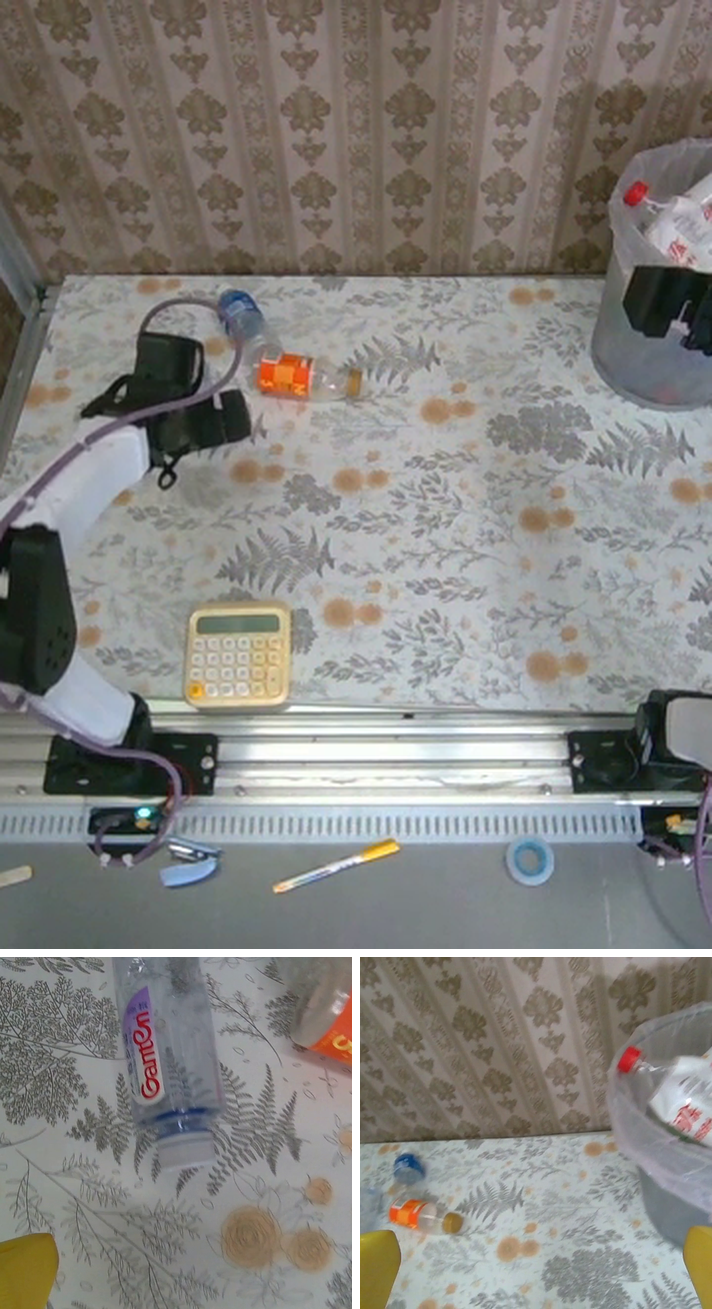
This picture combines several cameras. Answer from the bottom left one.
Give the depth of the spot at (25, 1107) relative to the camera. 8.0 inches.
Give the depth of the spot at (336, 1255) relative to the camera. 7.5 inches.
Give the depth of the spot at (150, 1183) relative to the camera. 7.8 inches.
Give the depth of the spot at (209, 1191) relative to the camera. 7.8 inches.
